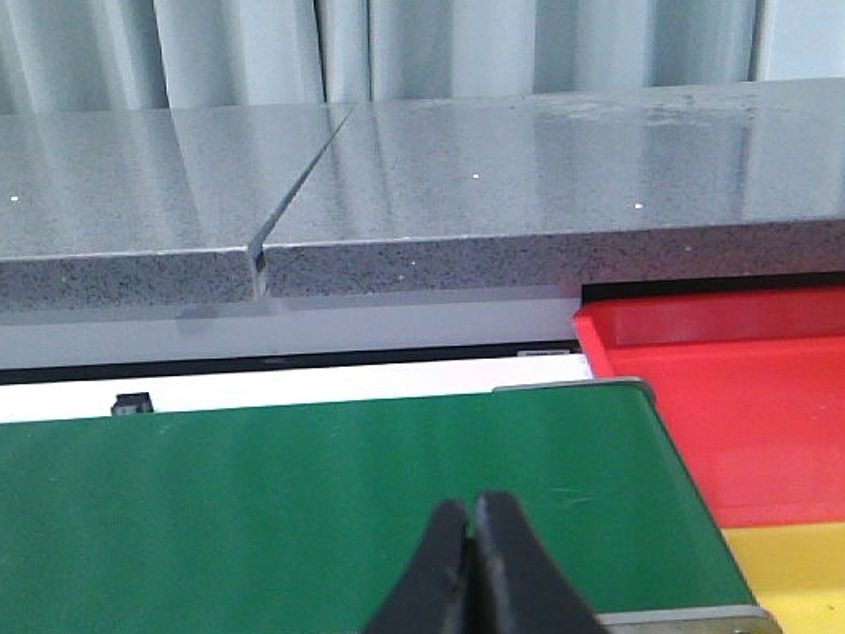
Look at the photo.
The gripper's remaining advance to be level with the red tray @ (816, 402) is 33.6 cm.
To bring the tool in line with the red tray, nudge it right.
